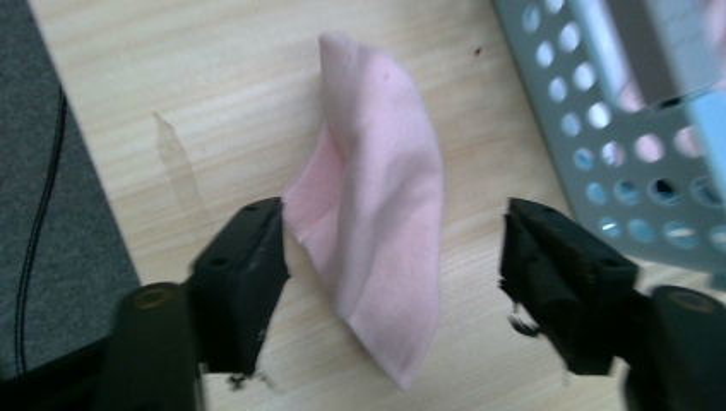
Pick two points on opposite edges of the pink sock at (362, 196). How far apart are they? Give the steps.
Real span ≈ 12.0 cm
Edge pixels: (357, 334), (369, 48)
Apparent span = √((369 - 357)² + (334 - 48)²) = 286 px
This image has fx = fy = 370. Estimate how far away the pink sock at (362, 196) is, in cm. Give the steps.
Distance = focal length · real span / apparent span = 370 · 12.0 / 286 = 15.5 cm
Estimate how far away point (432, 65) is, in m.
0.167
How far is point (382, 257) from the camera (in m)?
0.165
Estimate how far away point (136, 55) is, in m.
0.154
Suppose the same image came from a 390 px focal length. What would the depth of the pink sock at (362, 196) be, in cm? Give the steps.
Distance = focal length · real span / apparent span = 390 · 12.0 / 286 = 16.4 cm
